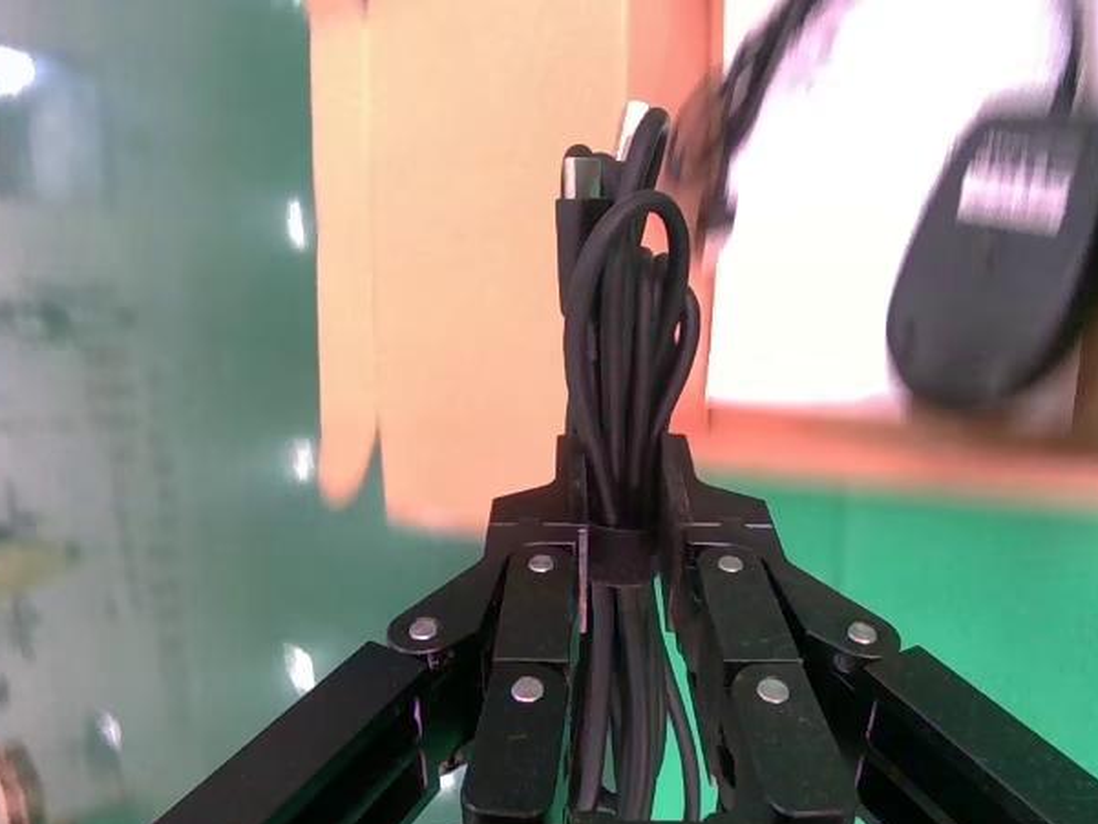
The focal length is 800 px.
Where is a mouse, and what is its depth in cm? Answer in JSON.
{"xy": [1000, 256], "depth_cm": 24.5}
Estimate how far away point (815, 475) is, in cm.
30.6
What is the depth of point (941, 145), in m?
0.266
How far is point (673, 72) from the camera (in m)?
0.312
